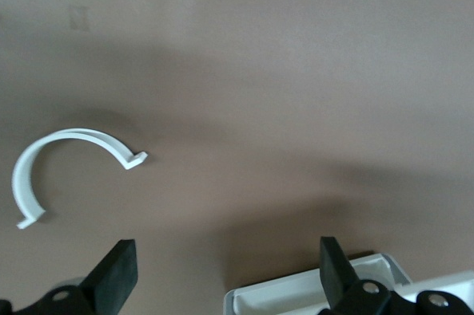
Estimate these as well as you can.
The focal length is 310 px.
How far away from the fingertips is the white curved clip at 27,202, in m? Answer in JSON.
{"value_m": 0.392}

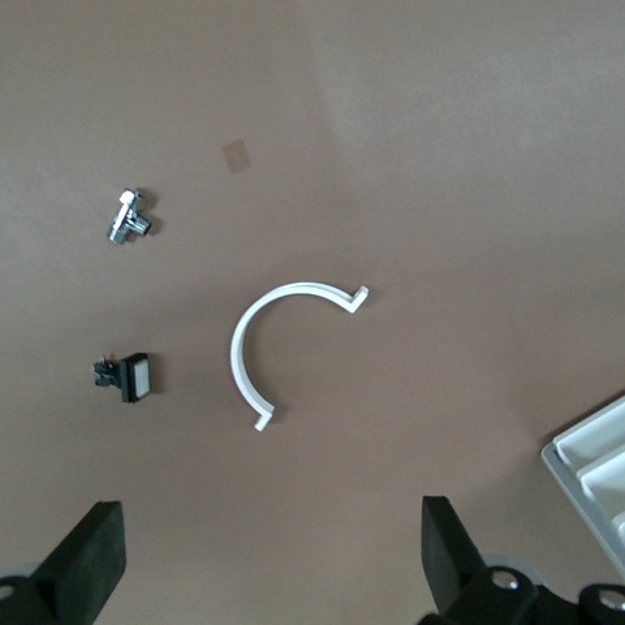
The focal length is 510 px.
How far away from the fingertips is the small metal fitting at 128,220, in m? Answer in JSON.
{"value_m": 0.440}

